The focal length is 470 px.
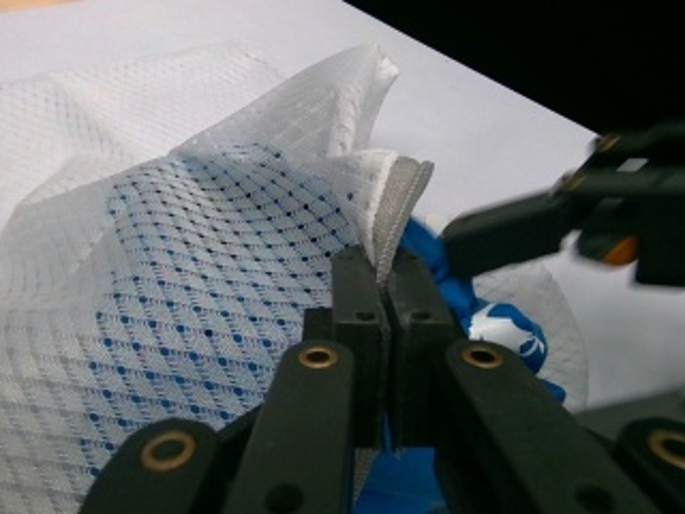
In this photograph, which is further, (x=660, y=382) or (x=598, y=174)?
(x=660, y=382)

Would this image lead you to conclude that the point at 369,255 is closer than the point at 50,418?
Yes

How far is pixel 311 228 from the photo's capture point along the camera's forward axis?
13.6 cm

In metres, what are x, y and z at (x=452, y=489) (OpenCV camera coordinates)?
(0.016, 0.034, 0.068)

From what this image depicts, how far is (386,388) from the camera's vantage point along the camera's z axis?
0.269 ft

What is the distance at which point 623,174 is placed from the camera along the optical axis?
0.481ft

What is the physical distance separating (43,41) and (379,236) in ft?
1.04

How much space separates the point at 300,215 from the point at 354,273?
0.156 feet

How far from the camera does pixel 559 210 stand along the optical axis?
0.483 ft

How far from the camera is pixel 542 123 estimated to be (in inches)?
14.29

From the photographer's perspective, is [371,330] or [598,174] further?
[598,174]

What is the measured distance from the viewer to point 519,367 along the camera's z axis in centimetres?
6.9

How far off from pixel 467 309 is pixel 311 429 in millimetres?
100

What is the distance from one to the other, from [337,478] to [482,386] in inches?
1.00

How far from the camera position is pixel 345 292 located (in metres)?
0.09

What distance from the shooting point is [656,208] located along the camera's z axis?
137mm

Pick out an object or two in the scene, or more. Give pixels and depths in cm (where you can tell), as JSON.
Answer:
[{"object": "mesh bag", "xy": [84, 266]}, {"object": "blue garment", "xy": [506, 322], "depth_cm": 13.4}]

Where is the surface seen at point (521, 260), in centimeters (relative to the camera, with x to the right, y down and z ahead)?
(6.0, 0.1, 15.9)
